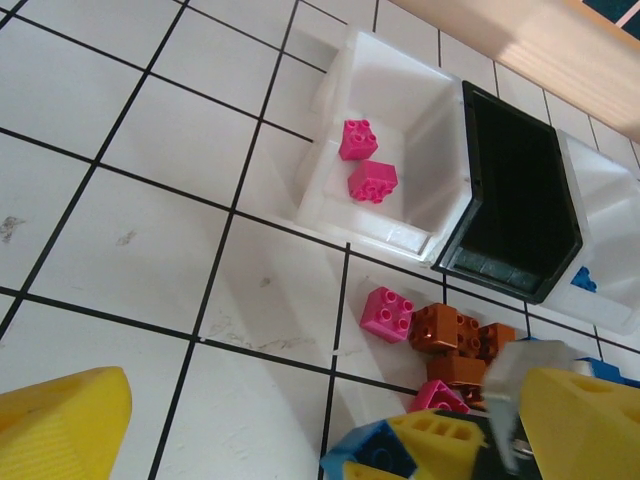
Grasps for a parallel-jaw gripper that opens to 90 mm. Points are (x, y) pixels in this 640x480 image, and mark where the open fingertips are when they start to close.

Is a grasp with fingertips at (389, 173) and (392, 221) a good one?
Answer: No

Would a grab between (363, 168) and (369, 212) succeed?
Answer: Yes

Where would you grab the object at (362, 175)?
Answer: [[344, 168], [374, 214]]

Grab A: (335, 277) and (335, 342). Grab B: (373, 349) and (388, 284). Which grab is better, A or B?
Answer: B

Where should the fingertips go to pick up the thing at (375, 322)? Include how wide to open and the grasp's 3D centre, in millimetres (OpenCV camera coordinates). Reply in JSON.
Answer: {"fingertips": [[372, 350], [393, 286]], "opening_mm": 59, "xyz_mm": [52, 58, 311]}

